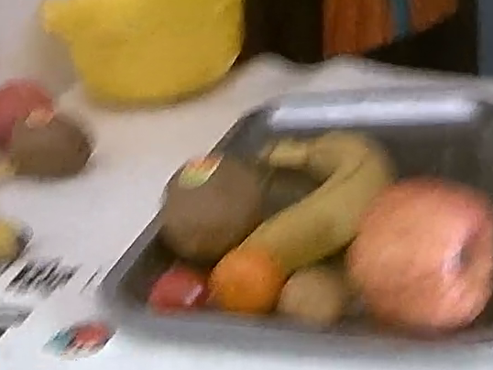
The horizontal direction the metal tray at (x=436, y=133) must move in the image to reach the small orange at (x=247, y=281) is left.
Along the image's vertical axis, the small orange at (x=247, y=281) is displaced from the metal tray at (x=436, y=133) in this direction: down.
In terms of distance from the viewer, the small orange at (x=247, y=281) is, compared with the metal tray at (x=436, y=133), closer.
